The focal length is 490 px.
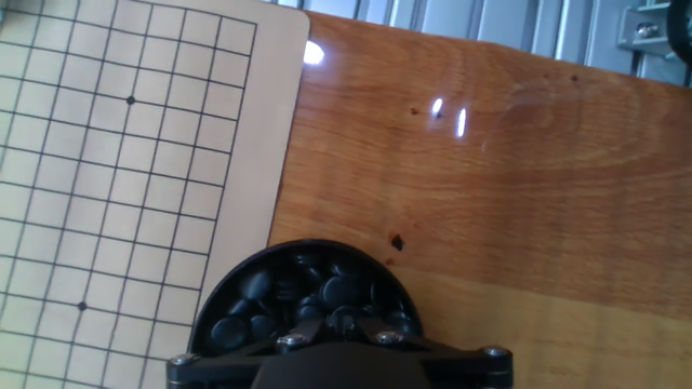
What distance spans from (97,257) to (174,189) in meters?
0.064

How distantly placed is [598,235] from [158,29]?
1.082 feet

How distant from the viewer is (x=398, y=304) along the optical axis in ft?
0.914

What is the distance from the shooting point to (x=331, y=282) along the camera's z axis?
0.913 ft

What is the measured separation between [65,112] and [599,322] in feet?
1.251

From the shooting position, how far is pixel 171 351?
0.312 metres

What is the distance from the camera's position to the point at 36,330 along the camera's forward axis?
30.8 centimetres

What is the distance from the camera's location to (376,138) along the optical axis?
333 mm

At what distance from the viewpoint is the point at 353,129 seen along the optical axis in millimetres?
333

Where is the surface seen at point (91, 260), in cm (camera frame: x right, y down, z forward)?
(-16.5, 4.5, 31.5)

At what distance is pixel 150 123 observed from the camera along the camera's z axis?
325 mm

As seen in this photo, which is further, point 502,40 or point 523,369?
point 502,40

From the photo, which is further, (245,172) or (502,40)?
(502,40)

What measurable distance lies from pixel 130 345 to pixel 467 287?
0.220 meters

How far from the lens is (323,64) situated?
0.336 meters

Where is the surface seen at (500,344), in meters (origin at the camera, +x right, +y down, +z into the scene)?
(0.100, 0.102, 0.324)

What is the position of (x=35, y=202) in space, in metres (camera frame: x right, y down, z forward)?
(-0.203, 0.008, 0.317)

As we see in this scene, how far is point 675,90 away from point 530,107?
0.107 meters

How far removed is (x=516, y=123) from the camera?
13.37 inches

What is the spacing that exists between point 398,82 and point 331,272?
14.2cm
